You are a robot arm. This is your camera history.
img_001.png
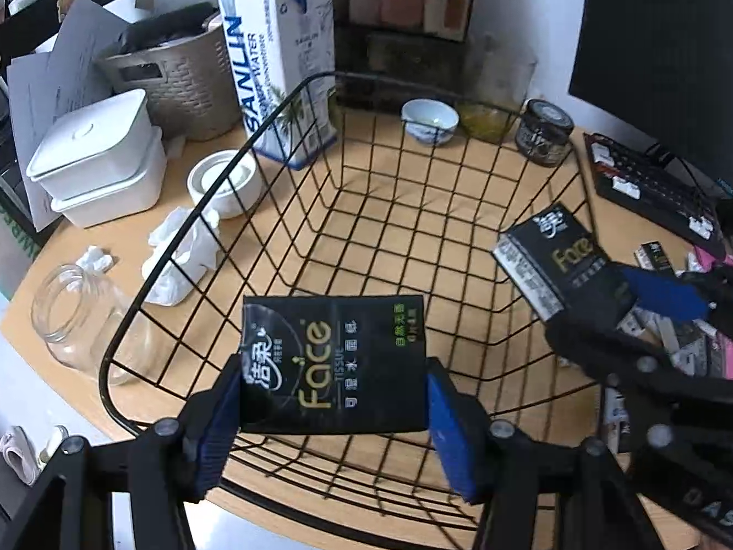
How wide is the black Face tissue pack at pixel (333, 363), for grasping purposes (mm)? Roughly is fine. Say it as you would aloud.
fifty-nine millimetres
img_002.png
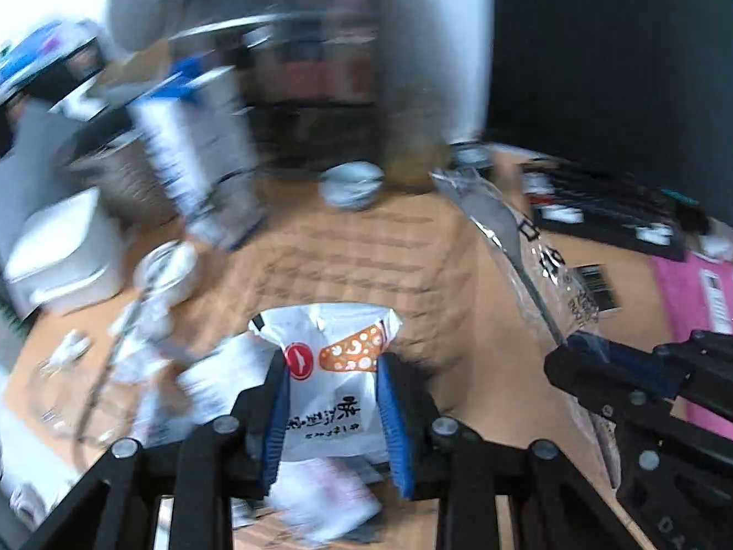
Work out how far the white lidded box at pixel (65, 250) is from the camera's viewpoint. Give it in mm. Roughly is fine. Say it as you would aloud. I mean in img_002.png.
two hundred eighty-two millimetres
